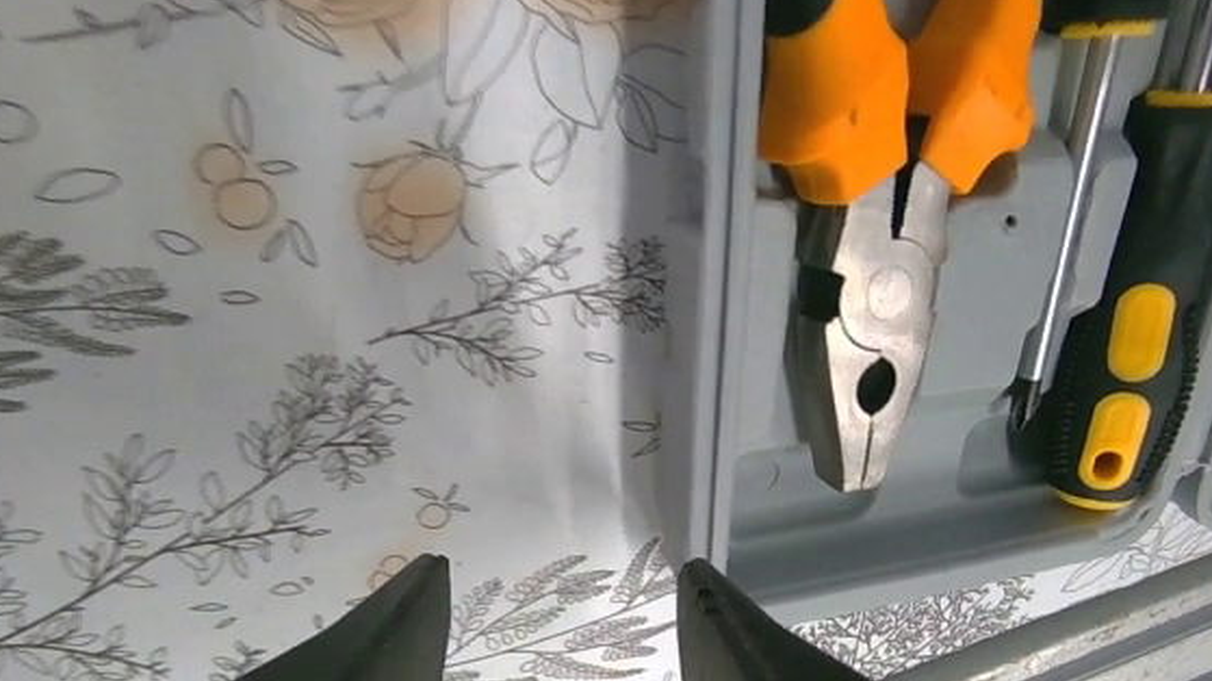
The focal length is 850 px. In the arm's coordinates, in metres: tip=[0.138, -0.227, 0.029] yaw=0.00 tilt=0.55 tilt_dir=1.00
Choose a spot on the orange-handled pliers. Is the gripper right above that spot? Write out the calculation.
Orange-handled pliers: at (846, 87)
Going straight down, the gripper lands at: (525, 518)
Error right in the picture ≈ 0.043 m
Error up in the picture ≈ 0.079 m
Picture right, in the arm's axes = (cos(yaw), sin(yaw)) = (cos(0.00), sin(0.00)) = (1.000, 0.000)
Picture up, in the arm's axes = (-sin(yaw), cos(yaw)) = (0.000, 1.000)
Move = error right * picture right + error up * picture up = 0.043 * (1.000, 0.000) + 0.079 * (0.000, 1.000) = (0.043, 0.079) m
New position = tip + move = (0.138, -0.227) + (0.043, 0.079) = (0.181, -0.148) m
Distance to move = sqrt(0.043^2 + 0.079^2) = 0.090 m
Lined up (within 0.02 m)? 0.090 >= 0.02, so no
